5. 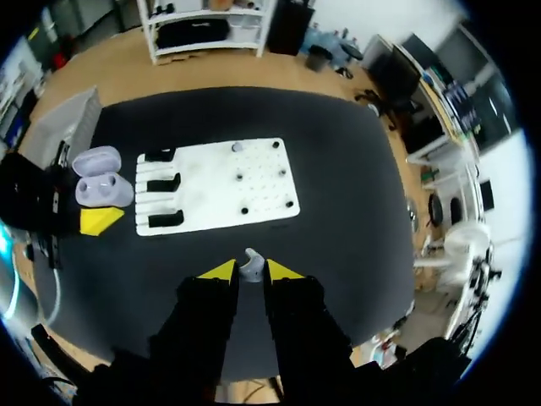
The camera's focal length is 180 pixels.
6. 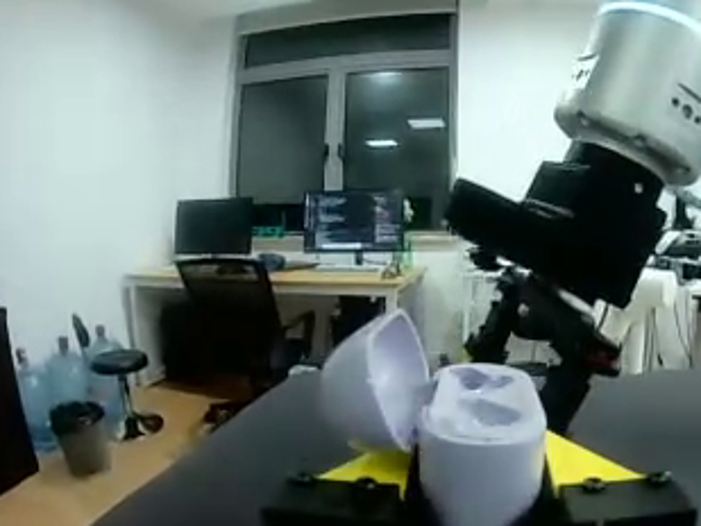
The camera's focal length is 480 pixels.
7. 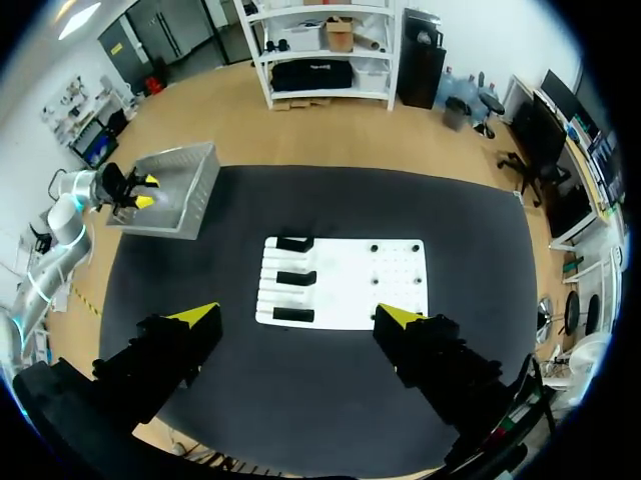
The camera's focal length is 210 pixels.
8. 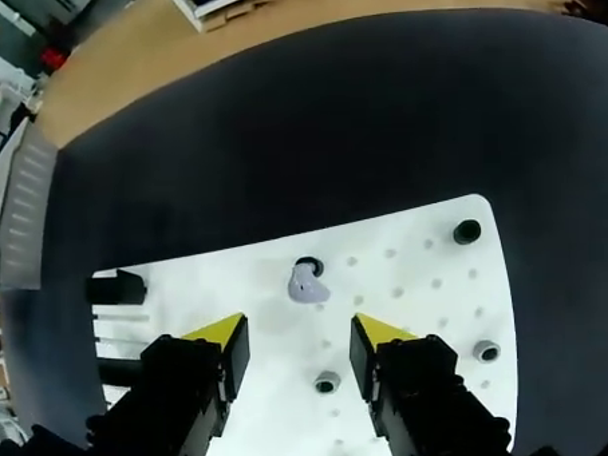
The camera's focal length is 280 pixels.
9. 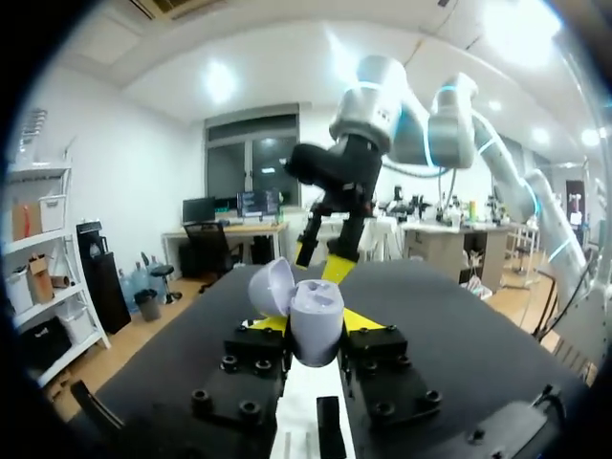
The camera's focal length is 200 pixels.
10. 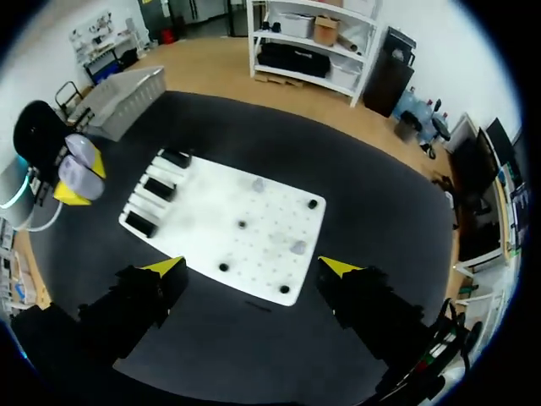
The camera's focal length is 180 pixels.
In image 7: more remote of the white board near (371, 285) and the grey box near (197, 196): grey box
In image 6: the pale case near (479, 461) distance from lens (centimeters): 8.2
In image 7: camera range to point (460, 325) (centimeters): 28.7
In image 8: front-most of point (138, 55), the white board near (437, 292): white board near (437, 292)
